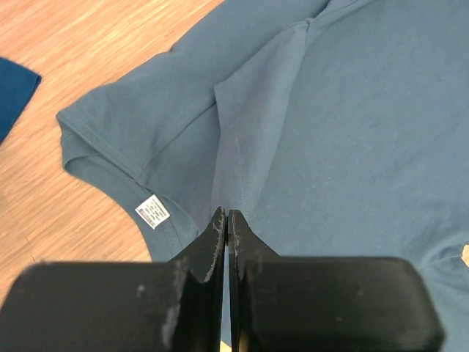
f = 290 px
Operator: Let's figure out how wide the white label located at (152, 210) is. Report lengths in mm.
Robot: 23
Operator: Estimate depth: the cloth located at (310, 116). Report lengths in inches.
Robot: 11.8
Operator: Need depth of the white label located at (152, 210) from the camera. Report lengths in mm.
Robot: 286
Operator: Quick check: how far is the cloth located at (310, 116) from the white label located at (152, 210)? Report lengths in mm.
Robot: 188
